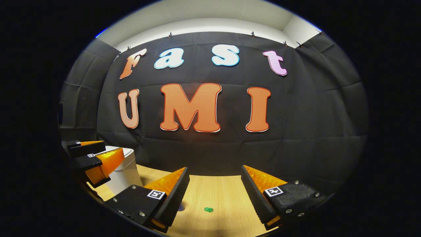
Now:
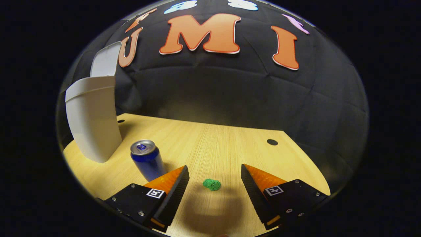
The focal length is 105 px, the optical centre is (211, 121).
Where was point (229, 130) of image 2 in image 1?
[218, 181]
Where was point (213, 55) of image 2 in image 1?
[201, 133]
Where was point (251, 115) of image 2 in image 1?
[232, 169]
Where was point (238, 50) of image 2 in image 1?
[219, 129]
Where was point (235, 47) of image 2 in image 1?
[216, 126]
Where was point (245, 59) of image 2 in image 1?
[224, 134]
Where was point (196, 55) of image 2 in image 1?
[189, 133]
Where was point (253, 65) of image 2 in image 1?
[231, 137]
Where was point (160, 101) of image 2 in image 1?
[165, 162]
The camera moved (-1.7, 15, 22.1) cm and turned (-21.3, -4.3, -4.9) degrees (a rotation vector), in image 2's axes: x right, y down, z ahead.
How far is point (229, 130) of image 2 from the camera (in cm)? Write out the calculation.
Match in image 1: (218, 181)
Lens distortion: too large to triangulate
Estimated depth ≈ 45.2 cm
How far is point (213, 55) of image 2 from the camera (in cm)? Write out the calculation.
Match in image 1: (201, 133)
Lens distortion: too large to triangulate
Estimated depth ≈ 32.9 cm
